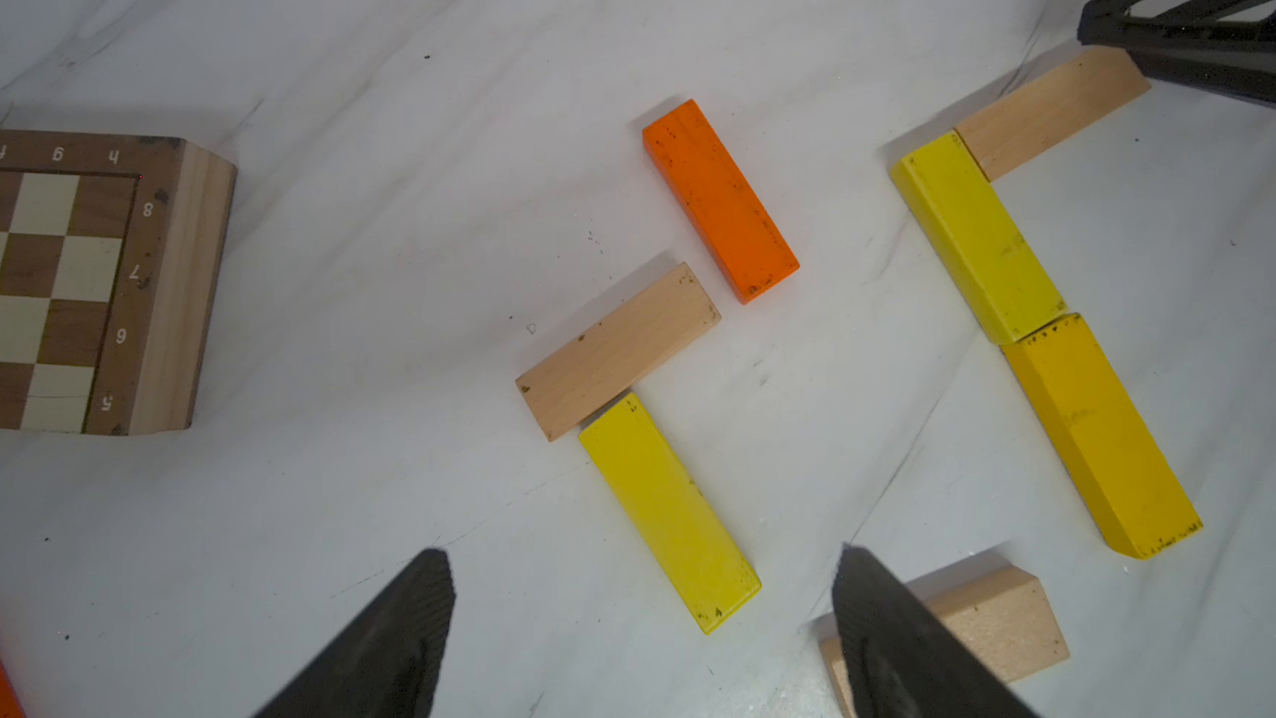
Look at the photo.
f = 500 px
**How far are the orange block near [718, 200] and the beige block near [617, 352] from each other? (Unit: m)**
Looks like 0.077 m.

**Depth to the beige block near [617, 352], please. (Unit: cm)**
It's 21.3 cm away.

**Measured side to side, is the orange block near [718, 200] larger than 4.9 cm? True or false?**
False

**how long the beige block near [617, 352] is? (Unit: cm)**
Probably 8.7 cm.

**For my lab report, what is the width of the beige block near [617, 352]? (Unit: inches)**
I'd put it at 1.1 in.

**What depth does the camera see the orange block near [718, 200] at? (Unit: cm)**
That's 22.2 cm.

